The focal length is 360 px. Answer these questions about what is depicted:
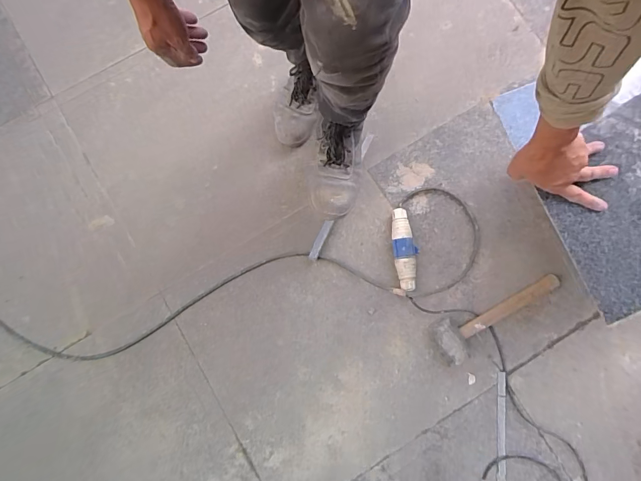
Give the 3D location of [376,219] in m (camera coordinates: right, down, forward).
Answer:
(0.144, -0.054, 0.935)

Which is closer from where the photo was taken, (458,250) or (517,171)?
(517,171)

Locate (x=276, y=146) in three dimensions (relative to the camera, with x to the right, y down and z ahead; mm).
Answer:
(-117, -251, 972)

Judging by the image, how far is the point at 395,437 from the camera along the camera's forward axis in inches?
33.02

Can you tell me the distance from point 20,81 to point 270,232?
2.686 feet

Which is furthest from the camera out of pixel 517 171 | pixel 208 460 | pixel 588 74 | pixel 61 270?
pixel 61 270

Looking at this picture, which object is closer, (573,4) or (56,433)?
(573,4)

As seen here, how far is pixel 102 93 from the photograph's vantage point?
988 mm

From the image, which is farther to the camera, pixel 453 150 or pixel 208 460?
pixel 453 150

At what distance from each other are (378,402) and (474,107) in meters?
0.798

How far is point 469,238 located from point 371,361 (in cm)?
39.3

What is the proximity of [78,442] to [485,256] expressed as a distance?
3.513 feet

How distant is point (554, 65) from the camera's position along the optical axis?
0.354 m

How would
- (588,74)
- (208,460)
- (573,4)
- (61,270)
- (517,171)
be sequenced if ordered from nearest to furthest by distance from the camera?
(573,4) → (588,74) → (517,171) → (208,460) → (61,270)

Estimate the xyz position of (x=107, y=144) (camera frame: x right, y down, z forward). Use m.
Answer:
(-0.558, -0.251, 0.956)

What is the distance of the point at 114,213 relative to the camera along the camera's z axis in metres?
0.950

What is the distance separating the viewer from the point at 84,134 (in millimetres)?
964

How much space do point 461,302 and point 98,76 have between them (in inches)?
44.46

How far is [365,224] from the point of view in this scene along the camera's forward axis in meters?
0.931

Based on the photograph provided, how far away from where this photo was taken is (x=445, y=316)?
863 mm

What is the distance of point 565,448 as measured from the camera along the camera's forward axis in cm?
84.7

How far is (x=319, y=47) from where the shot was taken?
1.259 ft

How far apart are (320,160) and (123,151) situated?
1.839 feet
